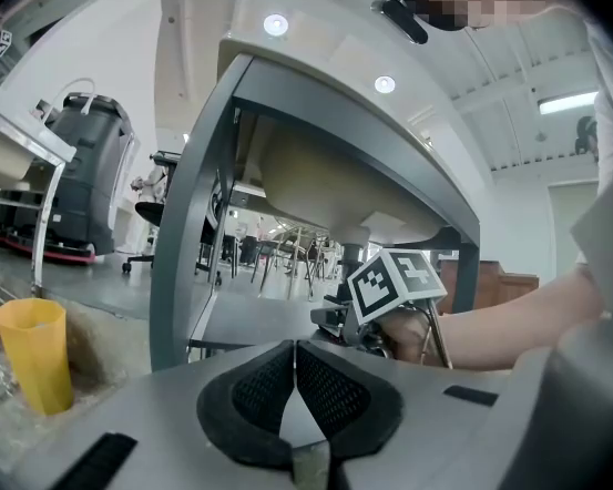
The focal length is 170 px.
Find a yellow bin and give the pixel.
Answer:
(36, 354)

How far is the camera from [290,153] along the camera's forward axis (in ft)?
0.768

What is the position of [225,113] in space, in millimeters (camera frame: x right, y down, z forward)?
(-68, -118, 118)

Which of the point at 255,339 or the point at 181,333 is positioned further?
the point at 255,339

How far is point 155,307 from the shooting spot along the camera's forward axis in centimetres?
8.4

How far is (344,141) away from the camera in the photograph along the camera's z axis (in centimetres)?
16.5

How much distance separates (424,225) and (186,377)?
452mm

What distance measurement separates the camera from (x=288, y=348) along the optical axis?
90 mm

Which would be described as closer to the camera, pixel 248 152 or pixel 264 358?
pixel 264 358

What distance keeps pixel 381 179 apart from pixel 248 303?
380 mm

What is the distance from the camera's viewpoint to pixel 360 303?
7.28 inches

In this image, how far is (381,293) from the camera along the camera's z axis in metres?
0.169

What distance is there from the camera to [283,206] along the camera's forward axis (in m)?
0.360

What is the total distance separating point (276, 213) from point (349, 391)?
467 millimetres

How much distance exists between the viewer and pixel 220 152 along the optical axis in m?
0.147

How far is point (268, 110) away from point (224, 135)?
51 millimetres

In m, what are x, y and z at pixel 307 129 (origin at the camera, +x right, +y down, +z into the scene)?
(0.003, -0.117, 0.153)
